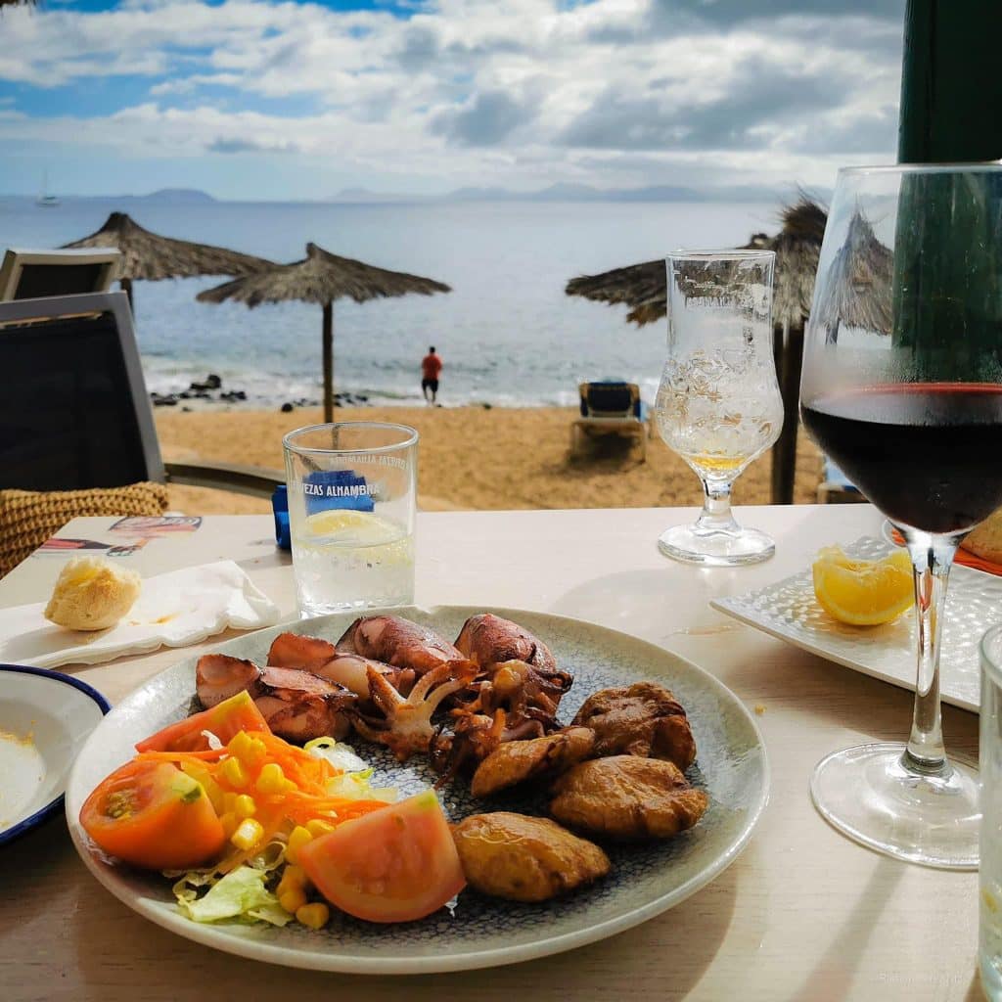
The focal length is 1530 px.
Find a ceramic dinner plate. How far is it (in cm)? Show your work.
Position in the image: (472, 912)
Edges: (81, 846), (767, 787)
Size in the image = √((767 − 81)² + (846 − 787)²) = 689 px
Physical size ≈ 25.0 cm
Depth = focal length × physical size ÷ size in the image = 1530 × 25.0 ÷ 689 = 55.5 cm
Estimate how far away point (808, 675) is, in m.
0.761
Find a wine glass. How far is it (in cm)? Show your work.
Position in the image: (720, 391)
Edges: (714, 564), (720, 250)
Size in the image = √((720 − 714)² + (564 − 250)²) = 314 px
Physical size ≈ 20.1 cm
Depth = focal length × physical size ÷ size in the image = 1530 × 20.1 ÷ 314 = 97.9 cm
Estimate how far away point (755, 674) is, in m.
0.763
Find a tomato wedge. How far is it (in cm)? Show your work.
Position in the image: (387, 862)
Edges: (306, 874), (455, 851)
Size in the image = √((455 − 306)² + (874 − 851)²) = 151 px
Physical size ≈ 5.2 cm
Depth = focal length × physical size ÷ size in the image = 1530 × 5.2 ÷ 151 = 52.7 cm
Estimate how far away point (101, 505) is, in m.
1.293
